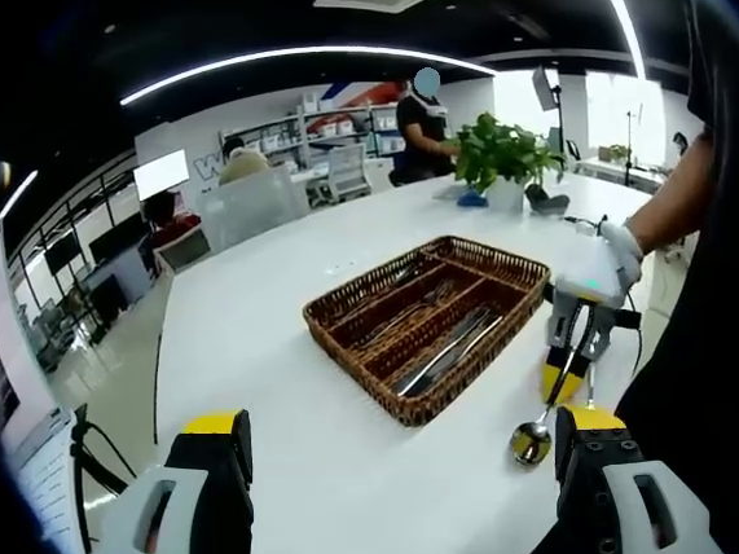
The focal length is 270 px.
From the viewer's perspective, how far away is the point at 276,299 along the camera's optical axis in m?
0.57

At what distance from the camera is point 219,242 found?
1.01 metres

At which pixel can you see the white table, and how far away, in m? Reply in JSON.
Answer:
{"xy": [251, 368], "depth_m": 0.392}

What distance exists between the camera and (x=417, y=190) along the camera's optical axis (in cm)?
124.0

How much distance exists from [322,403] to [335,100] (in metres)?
5.50

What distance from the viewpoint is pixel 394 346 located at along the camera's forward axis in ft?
1.08

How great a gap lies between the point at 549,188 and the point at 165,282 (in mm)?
4509

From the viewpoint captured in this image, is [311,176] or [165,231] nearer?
[165,231]

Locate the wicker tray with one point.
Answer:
(343, 317)

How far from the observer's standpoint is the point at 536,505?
0.483 ft

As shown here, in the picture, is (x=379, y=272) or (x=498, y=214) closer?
(x=379, y=272)

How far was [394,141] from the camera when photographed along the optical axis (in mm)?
4791

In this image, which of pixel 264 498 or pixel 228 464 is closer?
pixel 228 464

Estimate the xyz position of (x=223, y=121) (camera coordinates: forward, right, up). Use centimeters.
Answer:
(384.9, -269.8, 284.0)

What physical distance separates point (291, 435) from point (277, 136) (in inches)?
203.88

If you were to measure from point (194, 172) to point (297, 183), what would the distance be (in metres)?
2.90

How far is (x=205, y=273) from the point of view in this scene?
83.2 cm

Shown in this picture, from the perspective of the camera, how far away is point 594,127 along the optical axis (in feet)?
9.50

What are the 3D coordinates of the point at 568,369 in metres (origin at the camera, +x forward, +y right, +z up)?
(0.221, 0.210, -0.096)
